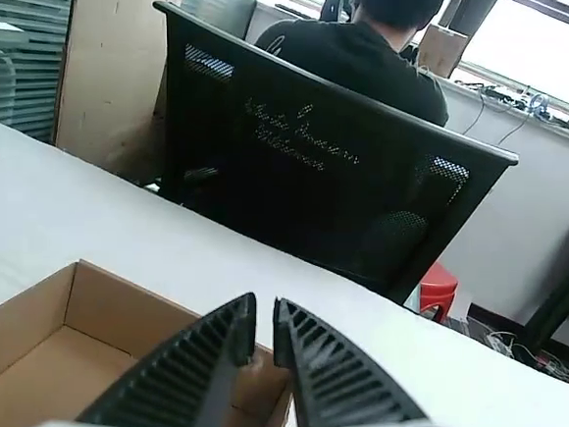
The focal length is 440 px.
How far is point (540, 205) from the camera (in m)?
1.638
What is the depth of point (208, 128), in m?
0.608
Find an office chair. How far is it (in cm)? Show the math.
Pixel: (333, 186)
Opposite edges: (167, 102), (459, 229)
Apparent size = sqrt((459 - 167)^2 + (229 - 102)^2) = 318 px
Physical size: about 42.2 cm
Depth = focal length * physical size / apparent size = 440 * 42.2 / 318 = 58.4 cm
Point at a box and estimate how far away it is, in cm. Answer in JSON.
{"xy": [47, 339], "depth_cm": 29.4}
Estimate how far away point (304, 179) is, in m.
0.595
